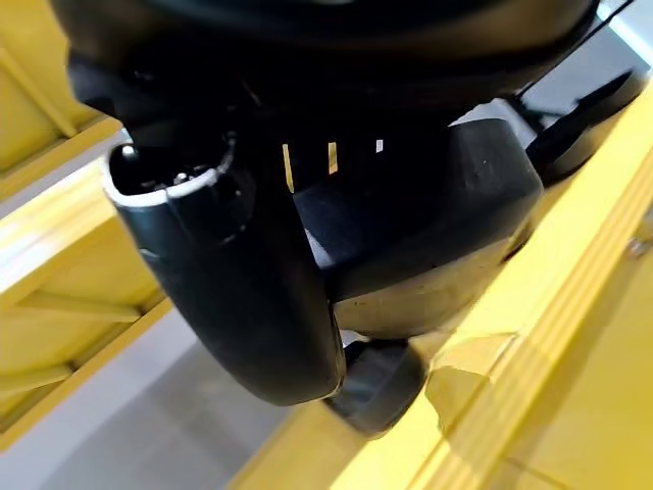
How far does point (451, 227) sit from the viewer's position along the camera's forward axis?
7.7 centimetres

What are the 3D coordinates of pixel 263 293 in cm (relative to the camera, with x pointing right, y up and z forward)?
(-1.3, -0.8, 6.4)

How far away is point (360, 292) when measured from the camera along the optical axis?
8.0cm

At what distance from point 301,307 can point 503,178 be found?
0.06 m

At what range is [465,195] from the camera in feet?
0.26

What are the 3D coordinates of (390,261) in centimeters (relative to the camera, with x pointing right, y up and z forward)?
(1.6, -0.2, 7.8)

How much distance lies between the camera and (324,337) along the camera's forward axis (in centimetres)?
7.8

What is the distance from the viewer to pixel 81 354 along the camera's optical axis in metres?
0.50

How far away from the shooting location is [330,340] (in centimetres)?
8.0

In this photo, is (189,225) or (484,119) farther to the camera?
(484,119)

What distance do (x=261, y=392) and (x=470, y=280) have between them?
6.8 centimetres

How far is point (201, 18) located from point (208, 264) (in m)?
0.04

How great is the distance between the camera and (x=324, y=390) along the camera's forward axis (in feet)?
0.28

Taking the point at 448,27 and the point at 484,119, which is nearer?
the point at 448,27

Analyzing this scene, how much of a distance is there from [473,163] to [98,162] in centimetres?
33.5

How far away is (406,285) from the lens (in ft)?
0.27

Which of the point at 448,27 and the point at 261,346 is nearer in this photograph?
the point at 448,27

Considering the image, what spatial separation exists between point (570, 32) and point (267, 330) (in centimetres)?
7.8

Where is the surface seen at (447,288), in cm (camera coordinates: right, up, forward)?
(3.6, -1.0, 9.1)

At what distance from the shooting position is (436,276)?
8.4 centimetres

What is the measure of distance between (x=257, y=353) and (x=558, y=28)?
3.30 inches
